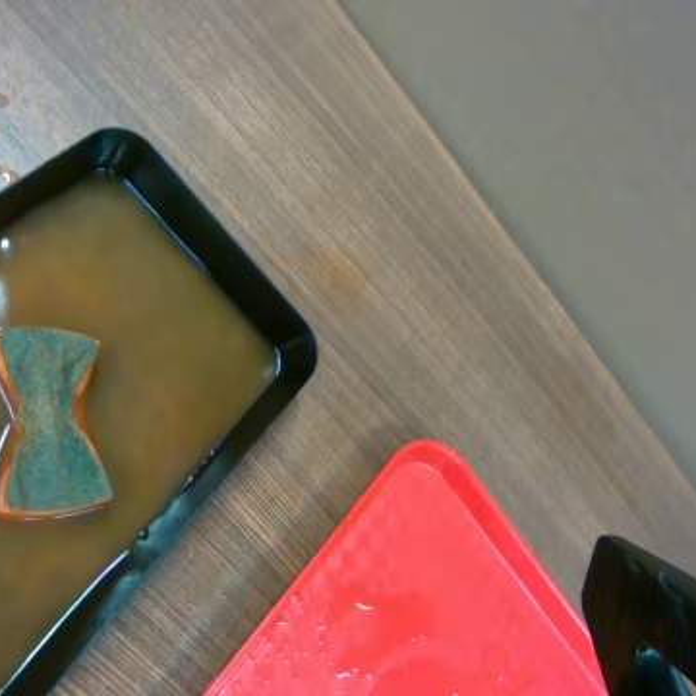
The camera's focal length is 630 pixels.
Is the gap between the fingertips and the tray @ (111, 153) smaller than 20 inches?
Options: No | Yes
Yes
